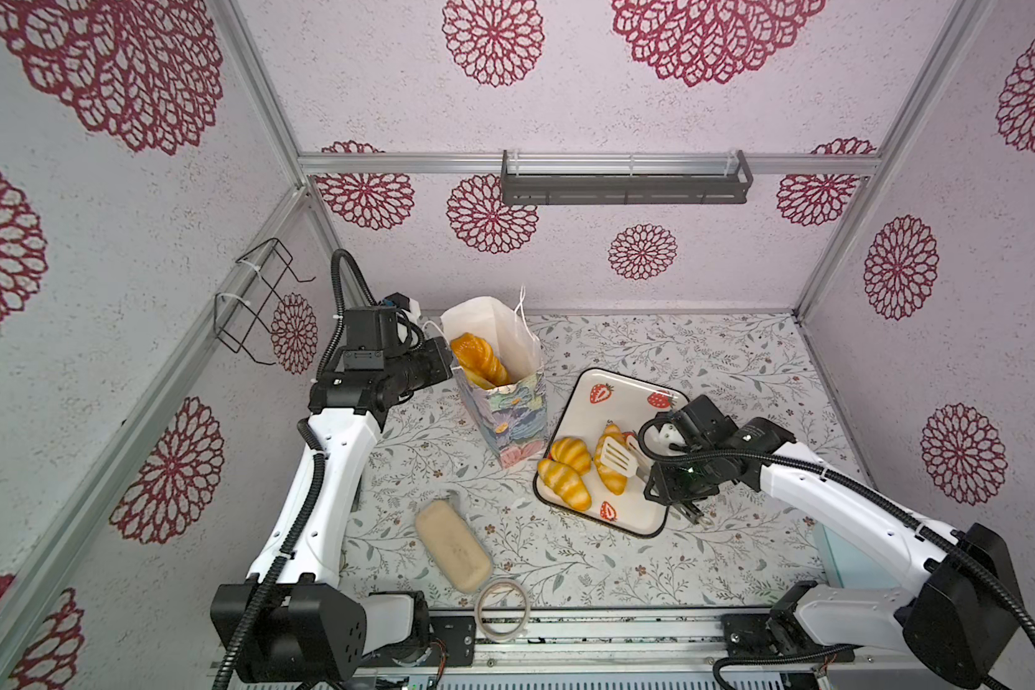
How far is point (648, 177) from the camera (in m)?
0.949
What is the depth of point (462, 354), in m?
0.917
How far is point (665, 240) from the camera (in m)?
1.124
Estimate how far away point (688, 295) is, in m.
1.265
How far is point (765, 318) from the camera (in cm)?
124.0
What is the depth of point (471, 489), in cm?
92.9
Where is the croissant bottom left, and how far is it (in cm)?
(563, 478), 89.1 cm
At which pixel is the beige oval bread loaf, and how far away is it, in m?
(447, 538), 0.833 m
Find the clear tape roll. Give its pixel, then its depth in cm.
(488, 633), 74.8 cm
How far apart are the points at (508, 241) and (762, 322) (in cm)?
69.2
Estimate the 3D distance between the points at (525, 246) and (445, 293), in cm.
26.2
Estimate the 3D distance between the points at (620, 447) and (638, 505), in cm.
13.6
